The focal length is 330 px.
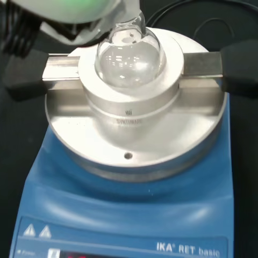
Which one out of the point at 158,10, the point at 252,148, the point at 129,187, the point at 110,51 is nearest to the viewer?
the point at 110,51

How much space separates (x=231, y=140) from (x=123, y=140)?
0.133 meters

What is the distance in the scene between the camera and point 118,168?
245 mm

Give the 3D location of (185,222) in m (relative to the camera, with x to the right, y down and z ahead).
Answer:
(0.042, 0.070, 0.245)

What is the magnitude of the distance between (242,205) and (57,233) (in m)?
0.160

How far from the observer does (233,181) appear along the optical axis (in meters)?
0.306

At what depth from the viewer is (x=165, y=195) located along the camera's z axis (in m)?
0.259

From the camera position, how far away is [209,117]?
251mm

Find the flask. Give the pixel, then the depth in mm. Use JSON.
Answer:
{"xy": [129, 51], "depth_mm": 222}

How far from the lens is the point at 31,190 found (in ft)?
0.881

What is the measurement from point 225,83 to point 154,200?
0.104 meters

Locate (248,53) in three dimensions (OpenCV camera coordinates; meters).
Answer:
(0.087, -0.055, 0.242)

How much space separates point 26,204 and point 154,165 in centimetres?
10.8

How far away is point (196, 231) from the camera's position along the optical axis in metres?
0.241

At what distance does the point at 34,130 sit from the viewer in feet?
1.161

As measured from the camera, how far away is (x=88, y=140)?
0.256 metres

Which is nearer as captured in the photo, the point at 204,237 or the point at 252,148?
the point at 204,237

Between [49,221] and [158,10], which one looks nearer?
[49,221]
